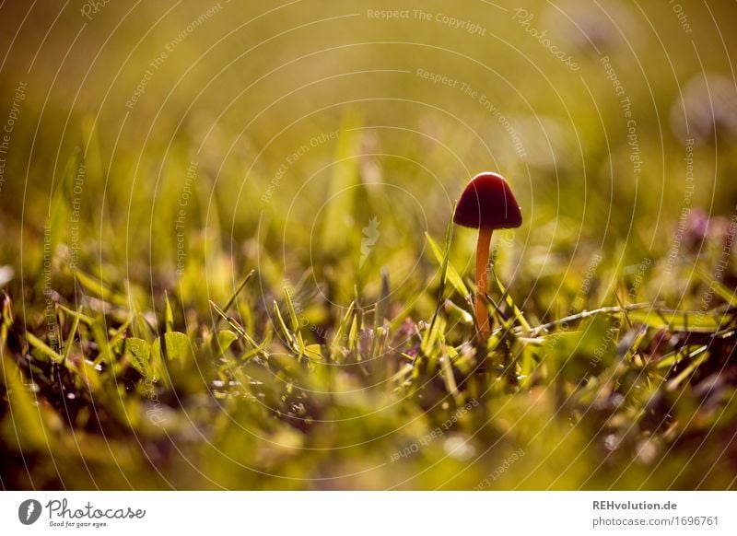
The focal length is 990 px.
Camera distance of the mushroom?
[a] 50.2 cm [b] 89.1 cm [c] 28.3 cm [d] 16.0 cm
c
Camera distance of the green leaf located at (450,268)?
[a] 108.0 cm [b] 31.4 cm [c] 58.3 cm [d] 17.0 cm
b
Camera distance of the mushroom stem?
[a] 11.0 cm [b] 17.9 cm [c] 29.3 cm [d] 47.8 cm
c
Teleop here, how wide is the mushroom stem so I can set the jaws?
0.3 cm
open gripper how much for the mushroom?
1.9 cm
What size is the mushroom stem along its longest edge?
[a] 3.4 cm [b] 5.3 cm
a
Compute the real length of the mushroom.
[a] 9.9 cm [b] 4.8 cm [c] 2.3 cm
b
